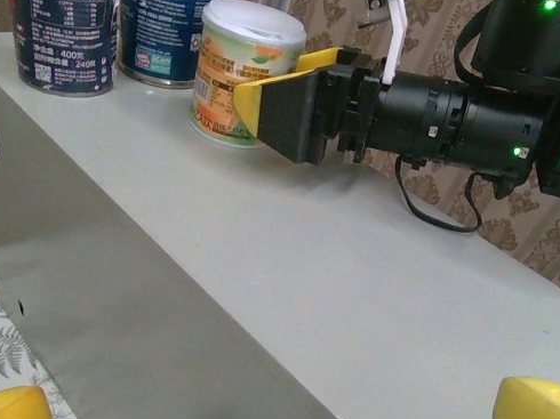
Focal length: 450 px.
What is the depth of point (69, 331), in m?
0.410
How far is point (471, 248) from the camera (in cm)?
31.5
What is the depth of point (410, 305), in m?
0.255
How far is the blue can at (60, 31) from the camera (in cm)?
30.9
